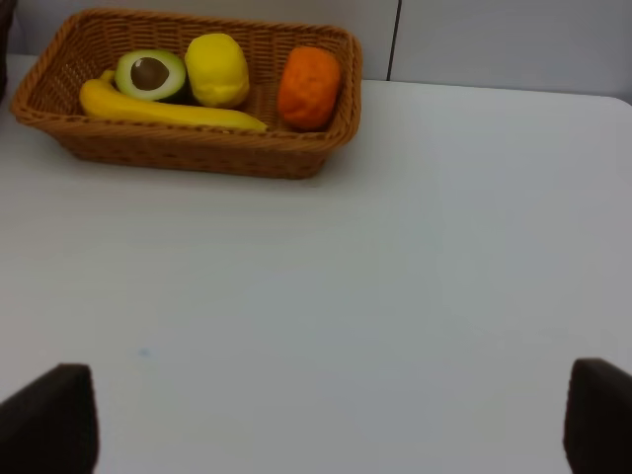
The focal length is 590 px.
Exceeds 0.03 meters in width: the lemon?
Yes
Along the viewing direction, how far away is the halved avocado? Reply in plain English.
Approximately 0.558 meters.
Jaw opening for the halved avocado? Reply in plain English.
Approximately 0.068 meters.
what is distance of the banana to the camera
Reply in plain English.
Roughly 0.542 meters from the viewpoint.
